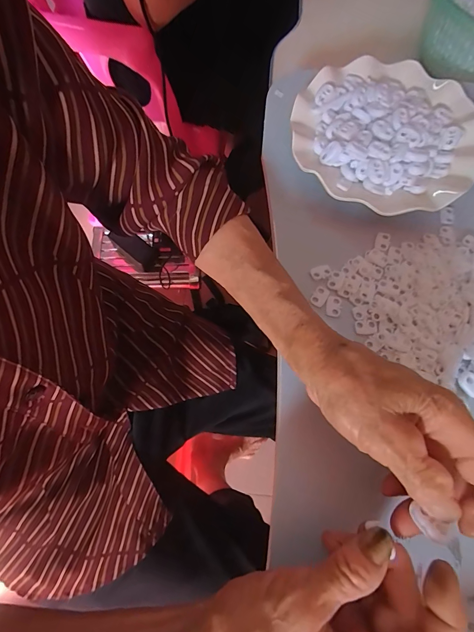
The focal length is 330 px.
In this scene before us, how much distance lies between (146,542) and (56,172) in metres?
0.38

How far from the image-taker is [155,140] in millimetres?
256

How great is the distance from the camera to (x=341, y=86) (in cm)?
33.6

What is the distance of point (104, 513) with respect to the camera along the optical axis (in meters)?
0.36

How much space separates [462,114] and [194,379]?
0.40 metres

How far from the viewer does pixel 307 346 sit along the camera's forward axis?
197mm

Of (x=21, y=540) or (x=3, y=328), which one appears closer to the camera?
(x=3, y=328)

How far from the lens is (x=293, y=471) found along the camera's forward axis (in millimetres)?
250

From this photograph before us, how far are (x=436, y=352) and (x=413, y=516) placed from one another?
0.13m

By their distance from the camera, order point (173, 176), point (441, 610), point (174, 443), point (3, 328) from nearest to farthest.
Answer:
1. point (441, 610)
2. point (3, 328)
3. point (173, 176)
4. point (174, 443)

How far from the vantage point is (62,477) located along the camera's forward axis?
1.129 ft

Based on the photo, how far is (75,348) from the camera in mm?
288

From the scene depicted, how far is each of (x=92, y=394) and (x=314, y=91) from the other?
1.212 feet

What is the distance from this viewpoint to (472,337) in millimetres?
267

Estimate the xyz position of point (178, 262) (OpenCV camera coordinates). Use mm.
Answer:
(-160, -143, 890)

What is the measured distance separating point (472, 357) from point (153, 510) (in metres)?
0.35

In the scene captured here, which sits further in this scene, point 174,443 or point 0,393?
point 174,443

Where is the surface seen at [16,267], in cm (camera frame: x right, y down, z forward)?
(-14.6, -3.2, 21.5)

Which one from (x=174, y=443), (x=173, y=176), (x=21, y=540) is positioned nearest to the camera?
(x=173, y=176)

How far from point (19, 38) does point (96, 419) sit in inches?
10.81

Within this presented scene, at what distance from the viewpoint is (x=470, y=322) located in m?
0.27

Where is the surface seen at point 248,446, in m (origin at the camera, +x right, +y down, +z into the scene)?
(0.028, 0.334, 0.839)
